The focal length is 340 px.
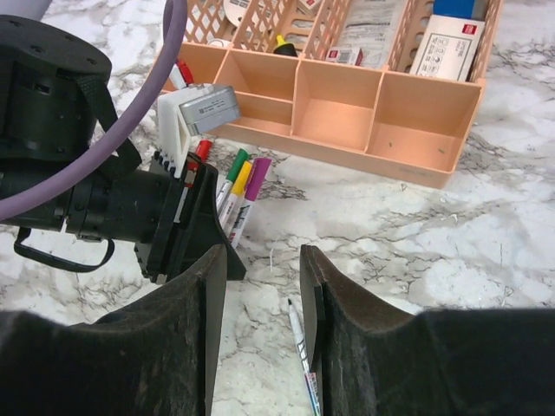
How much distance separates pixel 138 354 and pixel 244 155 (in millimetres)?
361

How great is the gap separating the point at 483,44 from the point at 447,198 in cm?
15.3

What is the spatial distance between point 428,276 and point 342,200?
0.114 meters

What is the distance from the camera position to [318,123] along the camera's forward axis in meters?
0.373

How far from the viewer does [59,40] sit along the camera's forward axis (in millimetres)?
188

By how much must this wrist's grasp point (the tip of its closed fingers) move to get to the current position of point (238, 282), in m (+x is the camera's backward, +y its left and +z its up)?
(-0.220, 0.037, -0.061)

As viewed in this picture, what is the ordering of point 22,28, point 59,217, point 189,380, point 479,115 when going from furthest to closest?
point 479,115 → point 59,217 → point 22,28 → point 189,380

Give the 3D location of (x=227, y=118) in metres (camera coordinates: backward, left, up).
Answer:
(-0.248, 0.037, 0.066)

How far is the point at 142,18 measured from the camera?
0.525 meters

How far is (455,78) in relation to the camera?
1.109ft

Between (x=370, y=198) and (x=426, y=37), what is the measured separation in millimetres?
180

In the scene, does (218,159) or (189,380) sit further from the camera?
(218,159)

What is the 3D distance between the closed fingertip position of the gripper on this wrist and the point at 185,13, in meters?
0.114

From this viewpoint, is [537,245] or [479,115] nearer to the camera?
[537,245]

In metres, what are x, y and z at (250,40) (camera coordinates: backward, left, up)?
(-0.385, 0.033, 0.192)

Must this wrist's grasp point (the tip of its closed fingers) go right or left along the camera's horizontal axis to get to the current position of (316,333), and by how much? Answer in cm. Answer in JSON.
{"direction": "right", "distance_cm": 1.7}

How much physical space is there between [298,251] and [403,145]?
162 mm

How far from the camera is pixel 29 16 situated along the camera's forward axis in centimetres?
59.0

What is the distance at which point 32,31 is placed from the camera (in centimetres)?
17.8

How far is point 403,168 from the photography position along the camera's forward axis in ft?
1.097

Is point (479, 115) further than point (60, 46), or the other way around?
point (479, 115)

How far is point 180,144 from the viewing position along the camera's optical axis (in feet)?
0.780

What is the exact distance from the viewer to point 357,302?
0.274 feet

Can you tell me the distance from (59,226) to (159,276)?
76 mm

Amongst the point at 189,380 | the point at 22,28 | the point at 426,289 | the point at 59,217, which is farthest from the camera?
the point at 426,289

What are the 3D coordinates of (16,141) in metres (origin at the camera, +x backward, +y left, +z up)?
(-0.181, 0.141, 0.036)

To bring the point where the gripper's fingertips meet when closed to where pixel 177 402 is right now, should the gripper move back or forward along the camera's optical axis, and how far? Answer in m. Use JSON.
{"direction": "back", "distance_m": 0.074}
